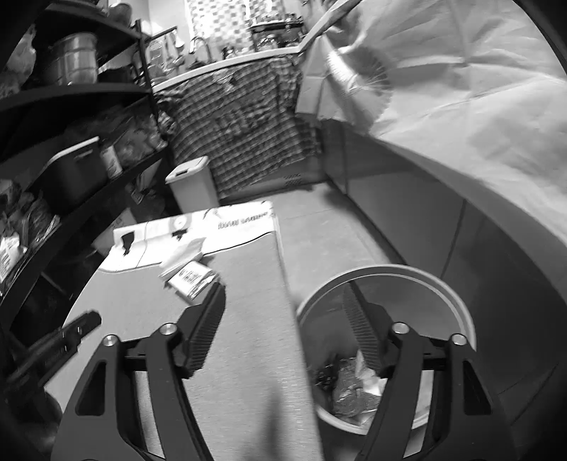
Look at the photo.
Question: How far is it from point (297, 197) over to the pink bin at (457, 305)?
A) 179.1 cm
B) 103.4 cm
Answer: B

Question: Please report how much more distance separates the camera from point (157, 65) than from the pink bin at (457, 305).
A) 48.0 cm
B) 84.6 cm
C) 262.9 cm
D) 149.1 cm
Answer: B

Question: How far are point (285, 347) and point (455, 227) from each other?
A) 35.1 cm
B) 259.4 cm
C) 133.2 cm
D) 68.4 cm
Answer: A

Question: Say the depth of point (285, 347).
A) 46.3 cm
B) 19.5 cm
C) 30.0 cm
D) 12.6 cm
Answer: B

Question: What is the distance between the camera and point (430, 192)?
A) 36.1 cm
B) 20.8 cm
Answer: A

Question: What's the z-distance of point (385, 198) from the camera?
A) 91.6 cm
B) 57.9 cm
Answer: B

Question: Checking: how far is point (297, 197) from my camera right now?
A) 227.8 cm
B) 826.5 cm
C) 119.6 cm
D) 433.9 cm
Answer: C

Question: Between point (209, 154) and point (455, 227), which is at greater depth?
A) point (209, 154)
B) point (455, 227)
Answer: A

